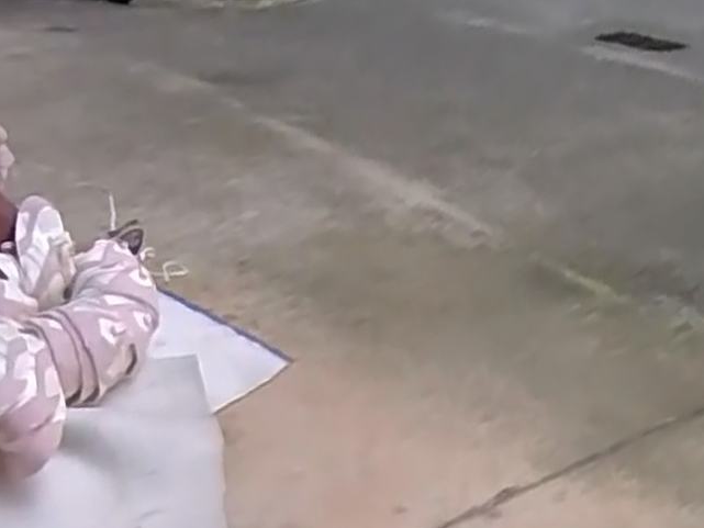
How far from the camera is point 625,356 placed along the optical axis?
1.719m

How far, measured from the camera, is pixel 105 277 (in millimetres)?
1444

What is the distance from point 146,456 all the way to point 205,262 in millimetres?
666

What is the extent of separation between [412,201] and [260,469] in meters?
1.138

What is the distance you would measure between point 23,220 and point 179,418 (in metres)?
0.473

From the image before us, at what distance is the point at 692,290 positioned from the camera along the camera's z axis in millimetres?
2013

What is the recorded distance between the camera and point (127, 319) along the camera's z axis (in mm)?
1378

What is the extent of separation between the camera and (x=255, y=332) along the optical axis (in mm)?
1656

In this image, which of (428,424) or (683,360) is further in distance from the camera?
(683,360)

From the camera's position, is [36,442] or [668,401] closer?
[36,442]

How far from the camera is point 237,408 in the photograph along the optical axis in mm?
1429

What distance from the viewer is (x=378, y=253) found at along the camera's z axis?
1.994 meters

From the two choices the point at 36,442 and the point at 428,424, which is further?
the point at 428,424

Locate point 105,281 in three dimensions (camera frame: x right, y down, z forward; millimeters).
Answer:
(-419, 30, 1439)

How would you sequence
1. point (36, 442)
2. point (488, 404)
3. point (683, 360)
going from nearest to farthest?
point (36, 442)
point (488, 404)
point (683, 360)

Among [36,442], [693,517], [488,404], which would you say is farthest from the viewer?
[488,404]

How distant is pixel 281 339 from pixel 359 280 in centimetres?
27.1

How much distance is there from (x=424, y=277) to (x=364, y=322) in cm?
27.0

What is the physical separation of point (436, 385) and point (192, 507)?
0.522 metres

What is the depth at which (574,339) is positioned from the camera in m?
1.740

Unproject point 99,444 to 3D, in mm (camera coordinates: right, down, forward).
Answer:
(-374, 266, 1259)

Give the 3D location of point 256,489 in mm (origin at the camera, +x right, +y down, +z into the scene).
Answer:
(-138, 323, 1235)

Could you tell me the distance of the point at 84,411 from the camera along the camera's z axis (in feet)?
4.302
